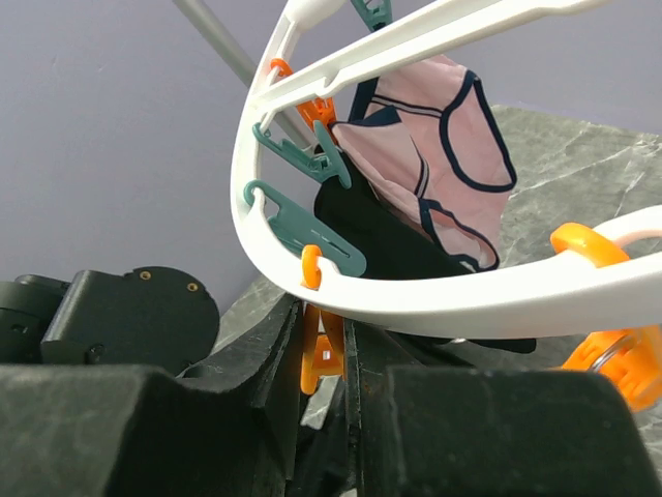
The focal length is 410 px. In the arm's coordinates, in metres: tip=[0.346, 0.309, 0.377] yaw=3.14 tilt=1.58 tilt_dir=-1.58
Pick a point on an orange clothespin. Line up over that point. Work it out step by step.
Orange clothespin: at (324, 352)
Spot straight below the gripper: (324, 296)
Gap right in the picture ~ -0.002 m
Gap up in the picture ~ -0.020 m
Picture right, in the arm's axes = (cos(yaw), sin(yaw)) = (cos(3.14), sin(3.14)) = (-1.000, 0.002)
Picture up, in the arm's axes = (-sin(yaw), cos(yaw)) = (-0.002, -1.000)
Move = gap right * picture right + gap up * picture up = -0.002 * (-1.000, 0.002) + (-0.020) * (-0.002, -1.000) = (0.002, 0.020) m
New position = tip + move = (0.346, 0.309) + (0.002, 0.020) = (0.348, 0.329) m
Length of the move = sqrt(0.002**2 + 0.020**2) = 0.02010 m
Lined up before the move (within 0.02 m)? 0.02010 >= 0.02, so no
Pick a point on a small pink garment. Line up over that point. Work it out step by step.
Small pink garment: at (434, 145)
Spot straight below the gripper: (324, 296)
Gap right in the picture ~ 0.042 m
Gap up in the picture ~ 0.113 m
Picture right, in the arm's axes = (cos(yaw), sin(yaw)) = (cos(3.14), sin(3.14)) = (-1.000, 0.002)
Picture up, in the arm's axes = (-sin(yaw), cos(yaw)) = (-0.002, -1.000)
Move = gap right * picture right + gap up * picture up = 0.042 * (-1.000, 0.002) + 0.113 * (-0.002, -1.000) = (-0.042, -0.113) m
New position = tip + move = (0.346, 0.309) + (-0.042, -0.113) = (0.304, 0.196) m
Length of the move = sqrt((-0.042)**2 + (-0.113)**2) = 0.121 m
Lined up before the move (within 0.02 m)? 0.121 >= 0.02, so no
